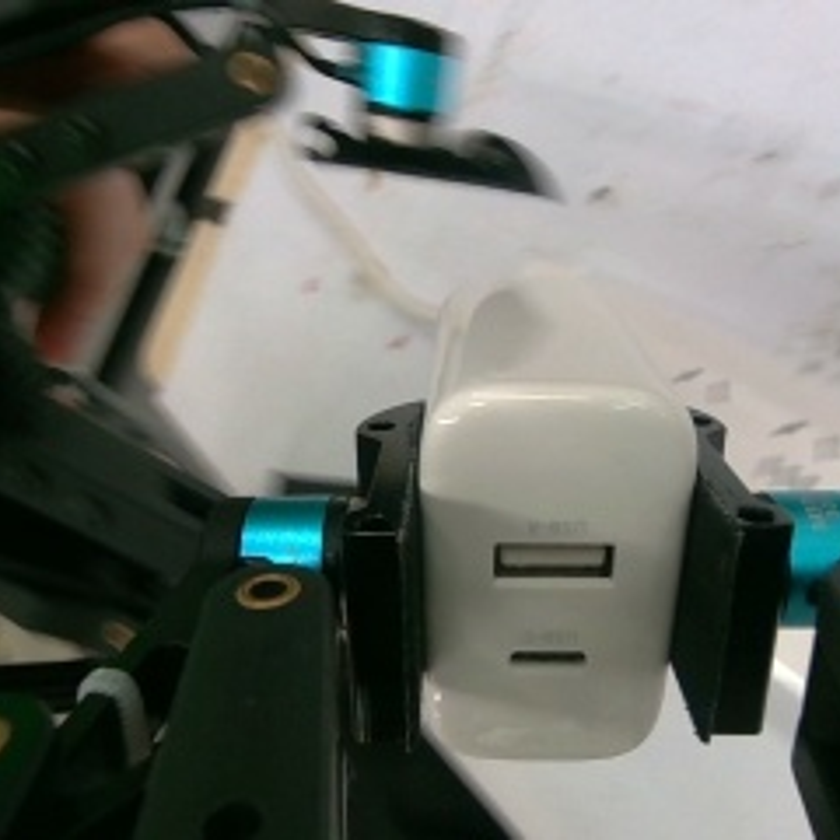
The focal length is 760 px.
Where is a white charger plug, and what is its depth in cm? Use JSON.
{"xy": [561, 442], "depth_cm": 8.3}
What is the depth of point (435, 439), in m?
0.08
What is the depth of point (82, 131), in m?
0.12
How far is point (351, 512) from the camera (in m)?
0.08
